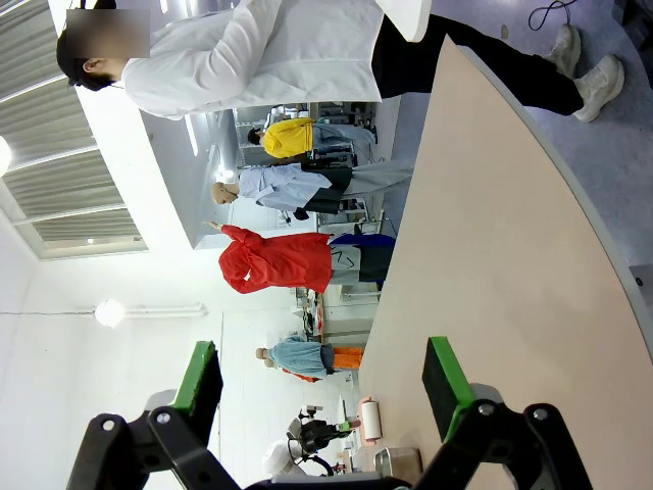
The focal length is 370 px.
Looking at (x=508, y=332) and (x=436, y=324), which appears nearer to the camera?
(x=508, y=332)

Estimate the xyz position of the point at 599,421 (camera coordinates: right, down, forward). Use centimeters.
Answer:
(17.5, 10.9, 17.4)

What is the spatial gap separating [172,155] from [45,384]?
3.23 metres

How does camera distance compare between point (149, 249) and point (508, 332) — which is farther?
point (149, 249)

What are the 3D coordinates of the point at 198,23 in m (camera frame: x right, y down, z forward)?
(-0.328, -0.578, 0.775)

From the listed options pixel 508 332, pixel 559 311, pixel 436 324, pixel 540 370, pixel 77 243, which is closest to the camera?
pixel 559 311

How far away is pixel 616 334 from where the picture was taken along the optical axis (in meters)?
0.17

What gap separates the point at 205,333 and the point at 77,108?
10.945 feet

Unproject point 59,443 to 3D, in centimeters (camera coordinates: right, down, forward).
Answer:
(-319.7, 228.6, 313.6)

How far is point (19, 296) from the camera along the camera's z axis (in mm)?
3590

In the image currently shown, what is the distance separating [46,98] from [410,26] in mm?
3756

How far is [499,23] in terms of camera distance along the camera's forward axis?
1405 millimetres

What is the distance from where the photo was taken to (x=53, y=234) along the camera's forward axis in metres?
4.12

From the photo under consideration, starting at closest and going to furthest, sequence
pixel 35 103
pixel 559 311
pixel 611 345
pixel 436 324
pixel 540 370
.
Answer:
pixel 611 345 < pixel 559 311 < pixel 540 370 < pixel 436 324 < pixel 35 103

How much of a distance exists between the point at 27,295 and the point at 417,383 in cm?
532.2

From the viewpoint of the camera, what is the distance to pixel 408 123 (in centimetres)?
297.5

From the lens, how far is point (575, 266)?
210mm

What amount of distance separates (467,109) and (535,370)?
0.26 meters

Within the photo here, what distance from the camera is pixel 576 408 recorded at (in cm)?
19.9

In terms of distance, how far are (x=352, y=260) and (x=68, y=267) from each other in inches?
165.80

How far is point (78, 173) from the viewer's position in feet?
11.20

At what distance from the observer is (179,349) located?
4.58 m

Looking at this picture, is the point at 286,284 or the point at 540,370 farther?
the point at 286,284
